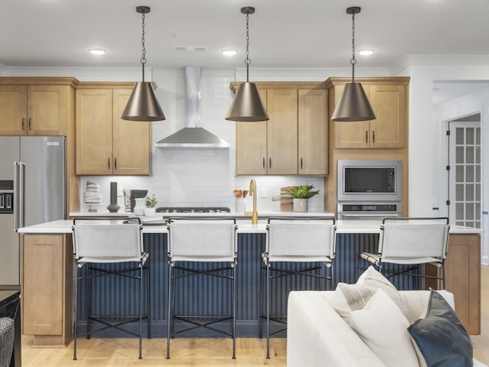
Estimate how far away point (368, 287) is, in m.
1.945
